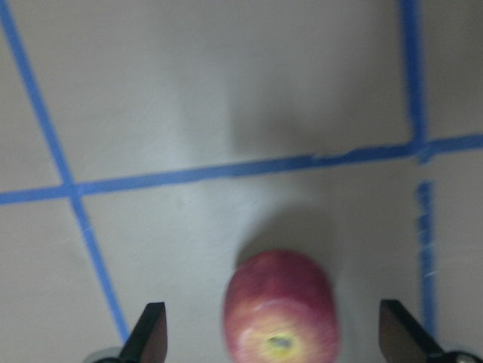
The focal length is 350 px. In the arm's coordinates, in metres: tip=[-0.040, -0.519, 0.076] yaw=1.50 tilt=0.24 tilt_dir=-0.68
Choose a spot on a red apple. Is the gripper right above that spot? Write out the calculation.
Red apple: pixel (281, 310)
Where the gripper would land: (279, 226)
Offset right in the image ≈ 0.004 m
Offset up in the image ≈ -0.024 m
Image right, in the arm's axes = (cos(yaw), sin(yaw)) = (cos(1.50), sin(1.50)) = (0.071, 0.997)
Image up, in the arm's axes = (-sin(yaw), cos(yaw)) = (-0.997, 0.071)
Move = offset right * image right + offset up * image up = 0.004 * (0.071, 0.997) + (-0.024) * (-0.997, 0.071) = (0.024, 0.002) m
Goal = tip + move = (-0.040, -0.519) + (0.024, 0.002) = (-0.016, -0.517) m
Length of the move = sqrt(0.024^2 + 0.002^2) = 0.024 m
Lined up (within 0.02 m)? 0.024 >= 0.02, so no
